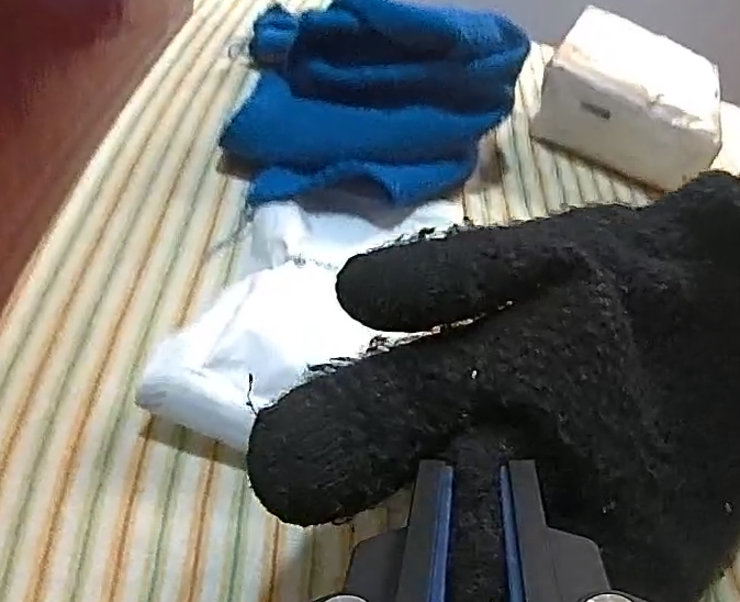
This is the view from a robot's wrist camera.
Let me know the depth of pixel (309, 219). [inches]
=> 8.9 inches
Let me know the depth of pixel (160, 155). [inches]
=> 9.7 inches
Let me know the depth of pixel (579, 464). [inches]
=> 5.3 inches
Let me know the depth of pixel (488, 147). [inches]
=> 11.5 inches
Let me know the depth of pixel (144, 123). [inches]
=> 10.2 inches
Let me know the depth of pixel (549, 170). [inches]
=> 11.4 inches
